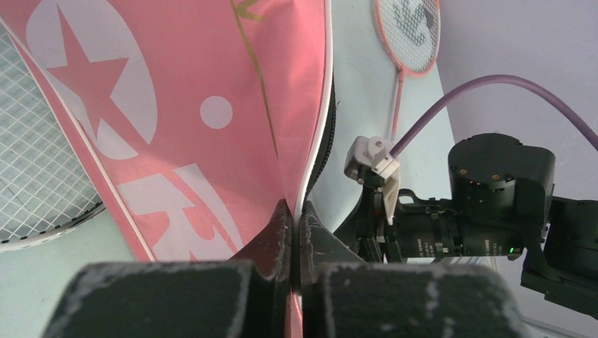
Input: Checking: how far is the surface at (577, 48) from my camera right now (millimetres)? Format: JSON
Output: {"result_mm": 494}
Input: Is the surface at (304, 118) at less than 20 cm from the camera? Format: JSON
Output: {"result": true}
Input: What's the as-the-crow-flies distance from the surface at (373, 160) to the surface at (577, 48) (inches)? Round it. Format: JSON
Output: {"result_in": 20}
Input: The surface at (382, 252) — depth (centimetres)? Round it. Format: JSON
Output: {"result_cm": 28}
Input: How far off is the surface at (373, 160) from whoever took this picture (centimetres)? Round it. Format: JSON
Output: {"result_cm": 26}
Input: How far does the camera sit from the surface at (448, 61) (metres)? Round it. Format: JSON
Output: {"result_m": 0.63}
